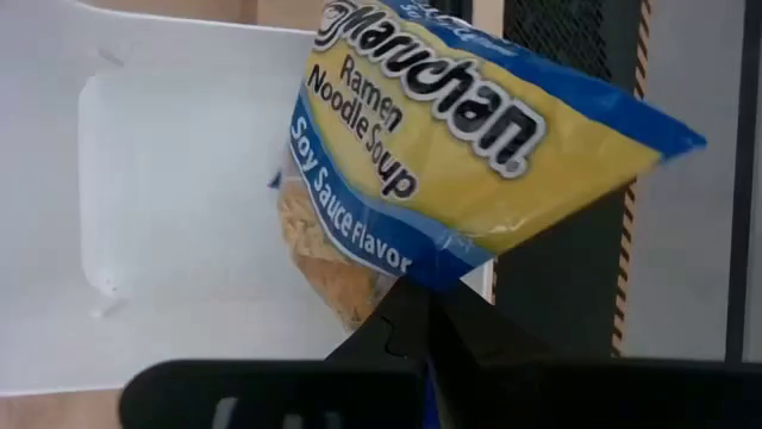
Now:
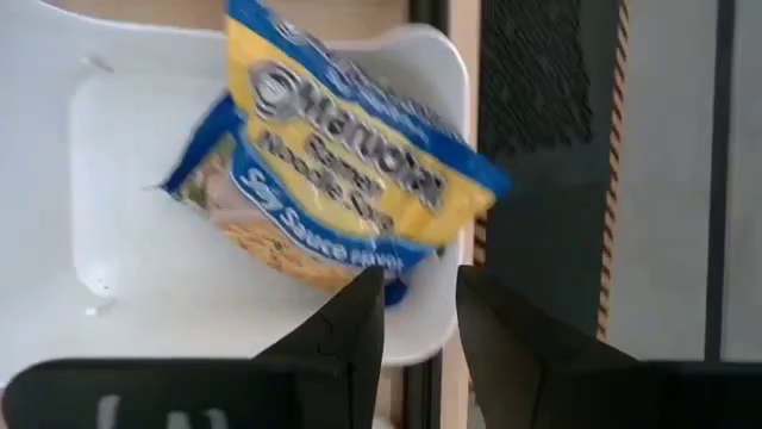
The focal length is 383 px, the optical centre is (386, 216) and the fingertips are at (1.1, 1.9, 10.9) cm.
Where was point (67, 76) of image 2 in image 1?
[75, 70]
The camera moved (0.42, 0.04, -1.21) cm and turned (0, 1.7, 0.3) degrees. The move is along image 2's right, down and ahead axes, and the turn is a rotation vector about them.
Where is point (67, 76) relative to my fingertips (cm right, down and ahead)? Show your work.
In image 1: (75, 70)
Lens distortion: small
With the camera's turn undone = (75, 70) rotated by (0, -1.7, -0.3) degrees = (55, 68)
Parallax in x = 55 − 67 = -12 px
Pixels from centre = 55 − 386 = -331 px
Depth = (focal length × move right − pixels from centre × move ahead) ÷ parallax = (383 × 0.42 − (-331) × (-1.21)) ÷ (-12) = (160.86 − 400.51) ÷ (-12) = -239.65 ÷ (-12) = 20.0 cm
Right of the camera ≈ -17.0 cm
Down from the camera ≈ -7.4 cm
Offset = (right, down, depth) − fingertips = (-17.0, -7.4, 20.0) − (1.1, 1.9, 10.9) = (-18.1, -9.3, 9.1) cm
Between the fingers? no
